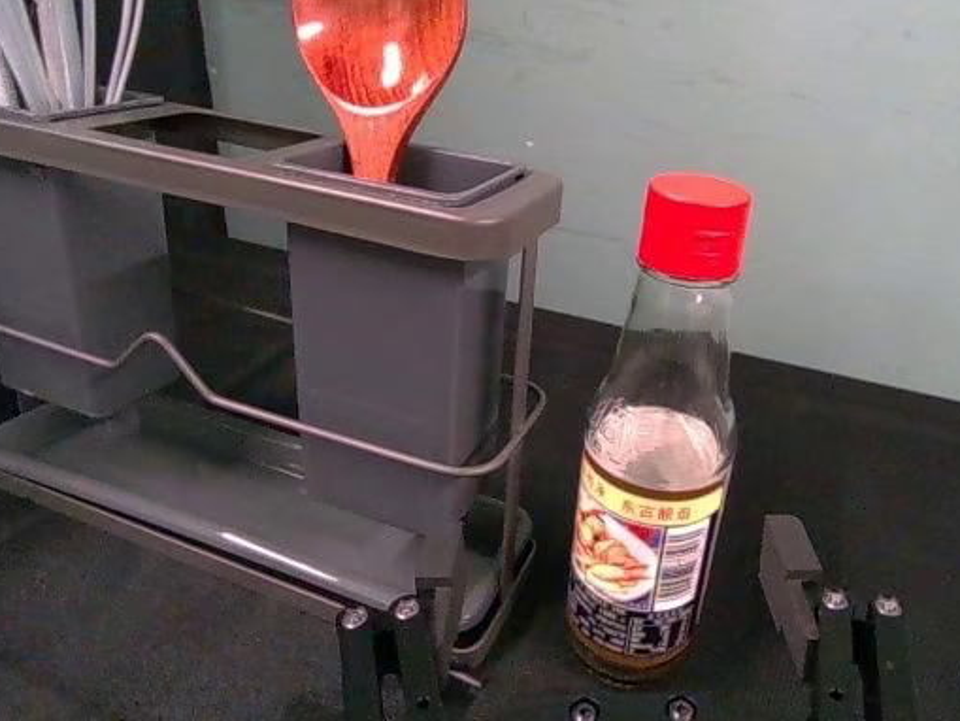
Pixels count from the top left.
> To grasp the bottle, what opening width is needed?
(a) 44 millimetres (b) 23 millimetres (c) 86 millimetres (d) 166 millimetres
a
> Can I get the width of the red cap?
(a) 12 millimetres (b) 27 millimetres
b
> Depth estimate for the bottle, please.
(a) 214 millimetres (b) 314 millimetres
a
